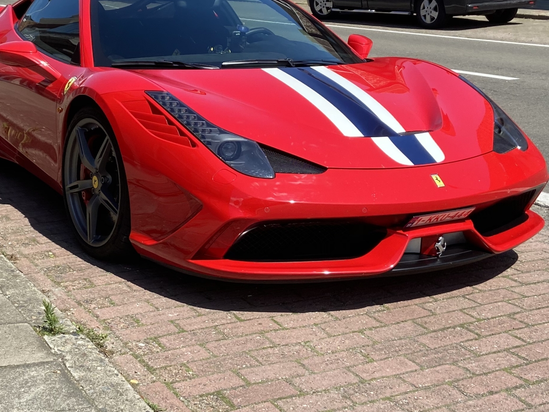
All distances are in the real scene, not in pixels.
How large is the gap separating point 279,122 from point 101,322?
112 centimetres

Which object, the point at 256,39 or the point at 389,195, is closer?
the point at 389,195

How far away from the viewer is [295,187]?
3766mm

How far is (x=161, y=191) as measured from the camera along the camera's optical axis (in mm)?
4003

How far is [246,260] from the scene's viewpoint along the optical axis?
3.89 meters

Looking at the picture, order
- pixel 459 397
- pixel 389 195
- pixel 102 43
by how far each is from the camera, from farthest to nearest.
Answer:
pixel 102 43
pixel 389 195
pixel 459 397

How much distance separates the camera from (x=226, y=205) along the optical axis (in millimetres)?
3755

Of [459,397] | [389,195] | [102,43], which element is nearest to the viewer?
[459,397]

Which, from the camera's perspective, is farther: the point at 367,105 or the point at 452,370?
the point at 367,105

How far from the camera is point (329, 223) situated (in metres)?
3.81

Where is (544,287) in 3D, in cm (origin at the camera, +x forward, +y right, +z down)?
(432, 118, 35)

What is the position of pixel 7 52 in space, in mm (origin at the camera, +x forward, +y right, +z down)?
(5302, -1525, -873)

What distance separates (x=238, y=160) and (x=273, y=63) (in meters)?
1.13

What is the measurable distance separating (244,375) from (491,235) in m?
1.47

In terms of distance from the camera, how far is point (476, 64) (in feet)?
40.1

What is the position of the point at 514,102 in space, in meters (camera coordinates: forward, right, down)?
(9.31, 2.29, -1.00)

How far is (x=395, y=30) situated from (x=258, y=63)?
508 inches

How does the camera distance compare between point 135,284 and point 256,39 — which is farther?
point 256,39

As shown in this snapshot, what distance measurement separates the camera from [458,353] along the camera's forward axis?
359cm

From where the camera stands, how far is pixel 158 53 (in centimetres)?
481

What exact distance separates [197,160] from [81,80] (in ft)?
3.67

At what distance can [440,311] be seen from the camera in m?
4.01

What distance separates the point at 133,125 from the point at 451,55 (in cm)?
969
